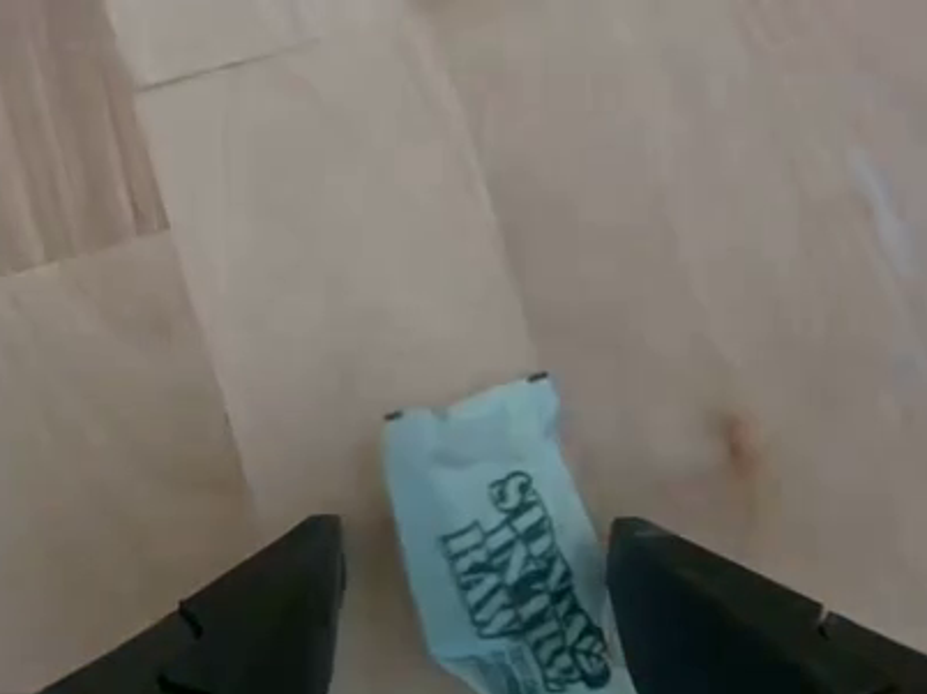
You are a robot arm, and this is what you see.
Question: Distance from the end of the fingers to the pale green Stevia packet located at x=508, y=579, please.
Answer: 0.010 m

